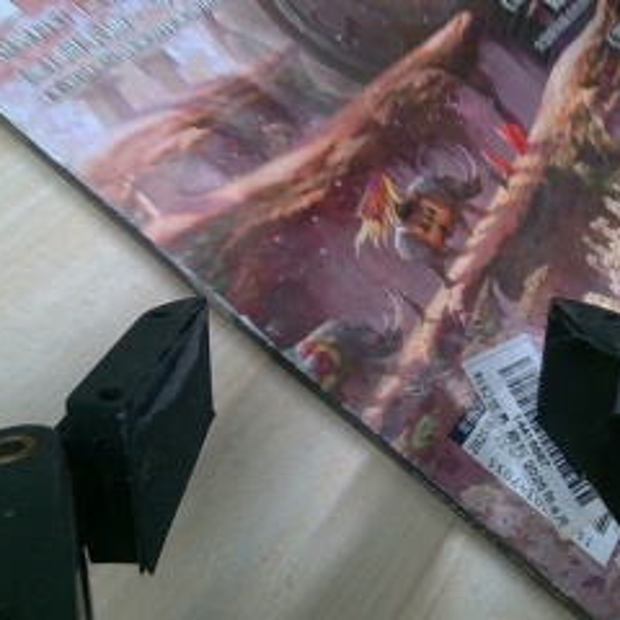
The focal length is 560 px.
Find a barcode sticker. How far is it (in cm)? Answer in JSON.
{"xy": [502, 437], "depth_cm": 11.8}
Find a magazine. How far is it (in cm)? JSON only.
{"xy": [396, 171], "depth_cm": 14.1}
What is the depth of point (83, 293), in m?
0.121
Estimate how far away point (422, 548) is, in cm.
11.2
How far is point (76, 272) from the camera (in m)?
0.123
